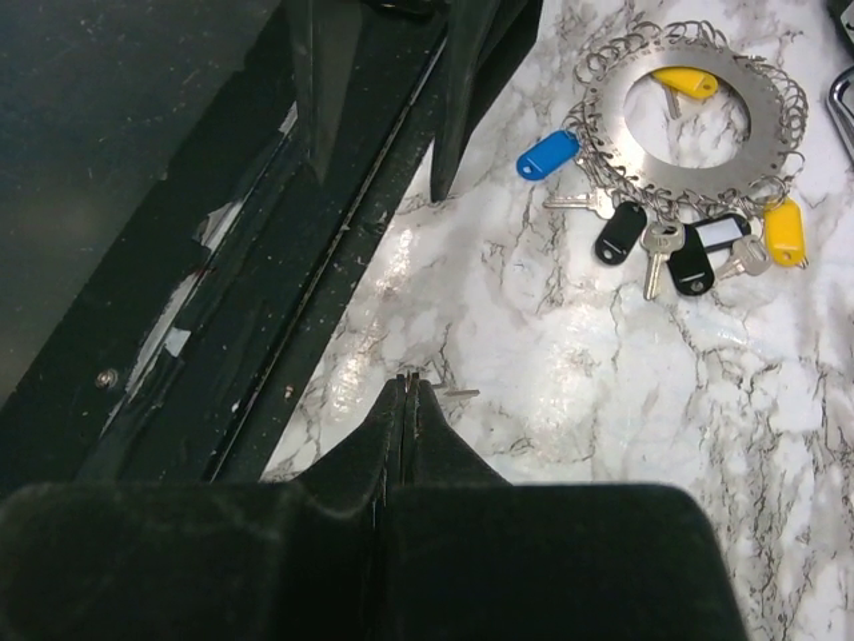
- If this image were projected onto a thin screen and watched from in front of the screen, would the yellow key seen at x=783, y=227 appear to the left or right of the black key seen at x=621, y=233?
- right
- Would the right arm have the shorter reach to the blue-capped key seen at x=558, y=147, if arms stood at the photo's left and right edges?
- yes
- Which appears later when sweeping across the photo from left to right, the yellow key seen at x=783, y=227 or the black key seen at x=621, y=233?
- the yellow key
